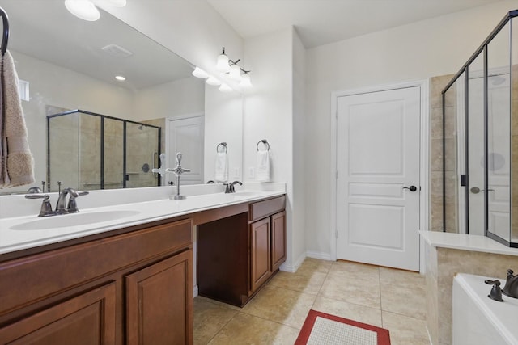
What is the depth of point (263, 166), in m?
2.535
